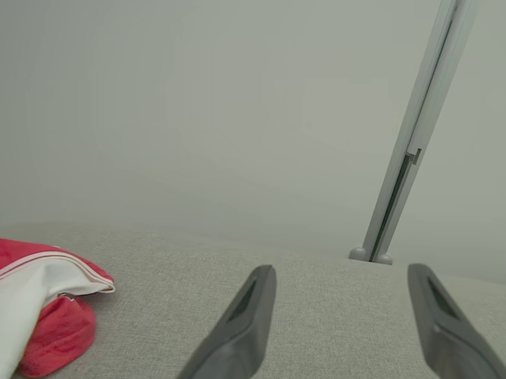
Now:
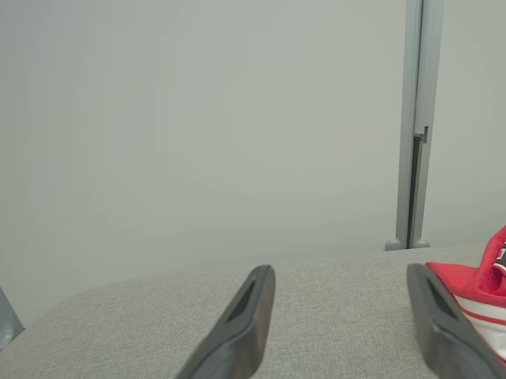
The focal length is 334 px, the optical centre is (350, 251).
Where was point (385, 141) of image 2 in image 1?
[377, 151]
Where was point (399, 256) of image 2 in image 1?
[364, 267]
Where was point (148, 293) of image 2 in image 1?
[96, 244]
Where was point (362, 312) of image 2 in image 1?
[321, 318]
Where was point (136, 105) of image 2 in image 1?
[131, 38]
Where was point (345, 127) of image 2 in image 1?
[342, 126]
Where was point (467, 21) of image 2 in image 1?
[483, 62]
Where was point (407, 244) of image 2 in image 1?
[371, 256]
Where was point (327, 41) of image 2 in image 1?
[347, 37]
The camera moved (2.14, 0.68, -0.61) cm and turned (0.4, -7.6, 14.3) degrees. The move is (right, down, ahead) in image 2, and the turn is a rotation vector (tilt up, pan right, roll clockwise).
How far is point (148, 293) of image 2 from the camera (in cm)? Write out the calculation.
Same point in image 1: (96, 244)
Lens distortion: too large to triangulate
Depth ~ 41.1 cm
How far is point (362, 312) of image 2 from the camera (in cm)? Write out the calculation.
Same point in image 1: (321, 318)
Lens distortion: small
Without the rotation = (321, 318) rotated by (-0.4, 7.6, -14.3) degrees = (383, 320)
Disparity in x = 383 - 362 = 21 px
Pixels from centre = 383 - 350 = 33 px
Depth = (focal length * move right - pixels from centre * move ahead) / disparity = (334 * 2.14 - 33 * (-0.61)) / 21 = (714.76 - (-20.13)) / 21 = 734.89 / 21 = 35.0 cm
